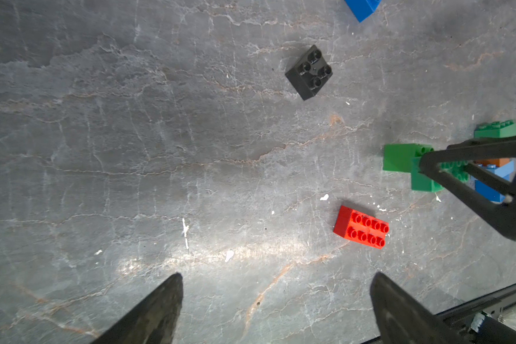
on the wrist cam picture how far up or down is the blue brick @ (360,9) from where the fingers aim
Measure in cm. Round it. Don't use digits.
up by fourteen centimetres
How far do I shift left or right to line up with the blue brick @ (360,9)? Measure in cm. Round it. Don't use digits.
right by nine centimetres
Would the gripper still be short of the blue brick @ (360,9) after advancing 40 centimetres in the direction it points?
no
